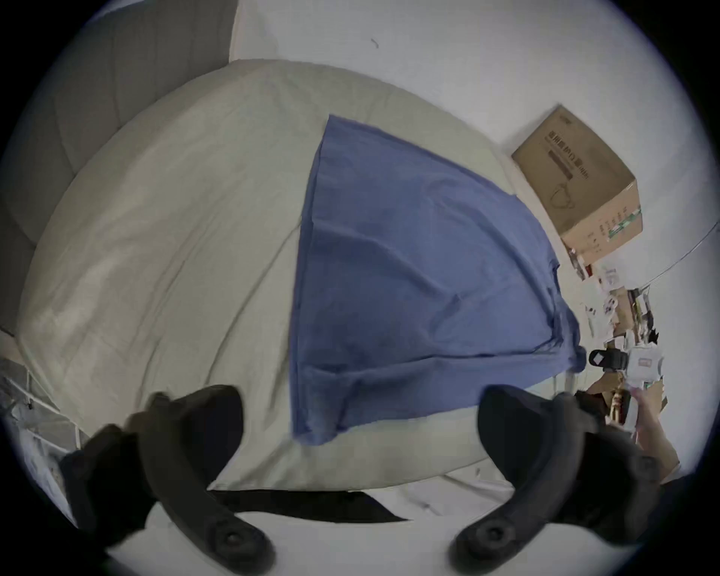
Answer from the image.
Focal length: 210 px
- Looking at this photo, is point (285, 340) or point (476, 170) farther from where the picture was taken?
- point (476, 170)
- Looking at this photo, is point (439, 180) or point (504, 206) farther from where the picture was taken?
- point (504, 206)
- Looking at this photo, is point (320, 243) or point (398, 118) farther from where the picture was taken?
- point (398, 118)
- What's the camera depth reading for point (474, 456)? Roughly is fine.
- 17 cm
- Can you measure point (476, 170) to point (285, 340)? Roughly is fine.
- 59 cm
